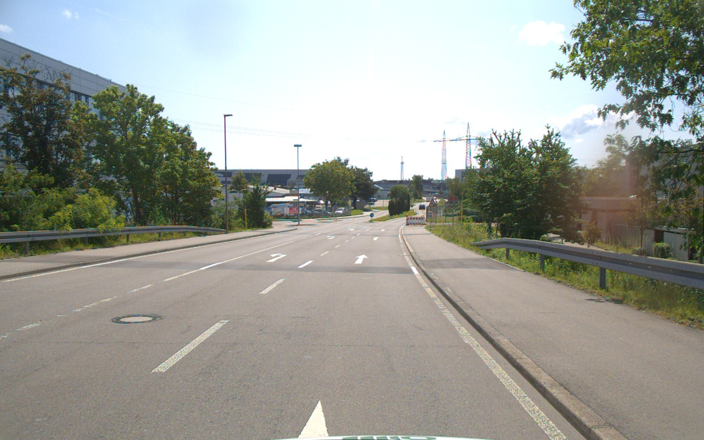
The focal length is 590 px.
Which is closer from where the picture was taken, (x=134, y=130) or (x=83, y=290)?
(x=83, y=290)

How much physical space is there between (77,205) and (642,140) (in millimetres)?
20826

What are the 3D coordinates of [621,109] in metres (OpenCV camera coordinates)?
(6.01, -2.31, 13.49)

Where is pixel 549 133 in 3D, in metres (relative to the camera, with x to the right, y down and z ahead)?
(12.37, -5.10, 38.17)

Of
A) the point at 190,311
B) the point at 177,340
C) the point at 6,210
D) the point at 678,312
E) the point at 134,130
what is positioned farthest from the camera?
the point at 134,130

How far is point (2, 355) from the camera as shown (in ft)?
20.7

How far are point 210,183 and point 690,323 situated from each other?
36.3 m

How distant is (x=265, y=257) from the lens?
69.8ft

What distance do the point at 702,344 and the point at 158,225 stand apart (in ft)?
99.9

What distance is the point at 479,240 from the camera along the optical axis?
26012 mm

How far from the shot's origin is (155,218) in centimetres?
3339

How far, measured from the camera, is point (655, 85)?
523 inches

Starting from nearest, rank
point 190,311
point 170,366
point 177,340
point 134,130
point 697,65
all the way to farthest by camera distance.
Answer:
point 170,366 → point 177,340 → point 190,311 → point 697,65 → point 134,130

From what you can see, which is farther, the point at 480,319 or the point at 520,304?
the point at 520,304

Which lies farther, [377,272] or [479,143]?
[479,143]

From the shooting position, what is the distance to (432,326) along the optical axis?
839cm

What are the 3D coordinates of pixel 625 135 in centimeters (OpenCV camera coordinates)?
(627, -181, 1386)

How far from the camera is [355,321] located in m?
8.62

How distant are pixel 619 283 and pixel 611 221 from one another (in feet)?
140

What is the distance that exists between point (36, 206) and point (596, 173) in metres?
18.5

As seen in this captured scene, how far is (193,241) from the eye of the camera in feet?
102

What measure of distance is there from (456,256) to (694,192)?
979 cm

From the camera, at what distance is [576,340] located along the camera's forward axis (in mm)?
6864
